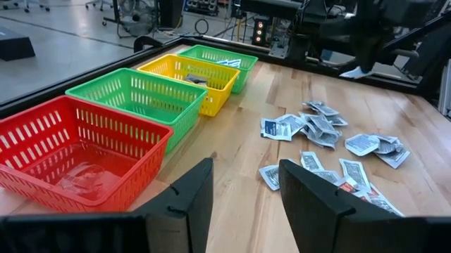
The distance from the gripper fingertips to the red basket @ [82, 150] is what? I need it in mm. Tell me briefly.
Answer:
I'd put it at 257 mm.
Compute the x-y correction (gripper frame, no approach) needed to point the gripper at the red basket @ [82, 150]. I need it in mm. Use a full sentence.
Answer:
Move the gripper 191 mm to the left and 66 mm down.
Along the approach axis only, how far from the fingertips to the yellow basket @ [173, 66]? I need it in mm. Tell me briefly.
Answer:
396 mm or so.
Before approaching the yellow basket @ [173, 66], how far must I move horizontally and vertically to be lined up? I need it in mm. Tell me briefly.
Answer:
It needs 126 mm to the left and 15 mm up.
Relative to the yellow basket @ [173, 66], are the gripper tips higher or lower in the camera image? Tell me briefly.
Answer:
The gripper tips are lower in the camera image.
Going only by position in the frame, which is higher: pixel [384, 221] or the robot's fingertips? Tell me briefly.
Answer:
In the frame, the robot's fingertips appear higher than pixel [384, 221].
